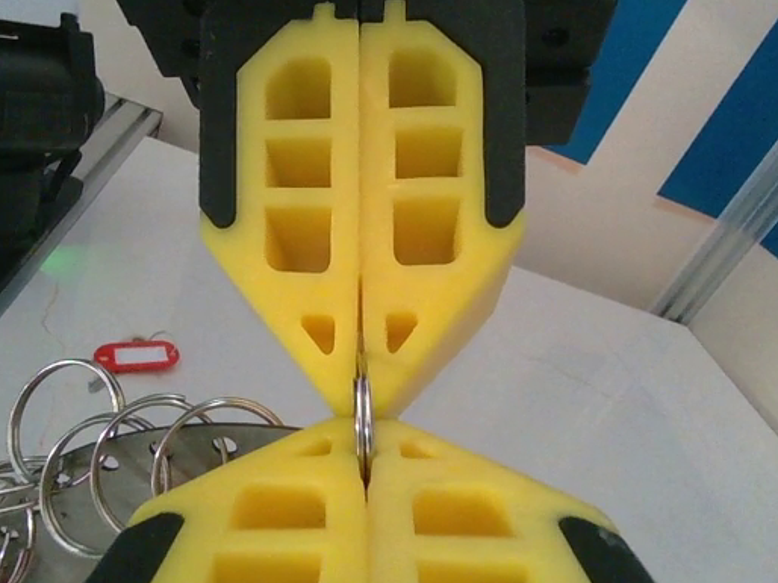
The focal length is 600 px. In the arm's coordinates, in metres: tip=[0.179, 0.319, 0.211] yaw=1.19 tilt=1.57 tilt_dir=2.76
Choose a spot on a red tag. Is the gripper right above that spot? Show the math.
Red tag: at (153, 356)
Spot straight below the gripper: (368, 448)
Gap right in the picture ≈ -0.056 m
Gap up in the picture ≈ 0.217 m
Picture right, in the arm's axes = (cos(yaw), sin(yaw)) = (cos(1.19), sin(1.19)) = (0.372, 0.928)
Picture up, in the arm's axes = (-sin(yaw), cos(yaw)) = (-0.928, 0.372)
Move = gap right · picture right + gap up · picture up = -0.056 · (0.372, 0.928) + 0.217 · (-0.928, 0.372) = (-0.222, 0.029) m
Goal = tip + move = (0.179, 0.319) + (-0.222, 0.029) = (-0.043, 0.348) m
Distance to move = √((-0.222)² + 0.029²) = 0.224 m
Lined up (within 0.02 m)? 0.224 ≥ 0.02, so no
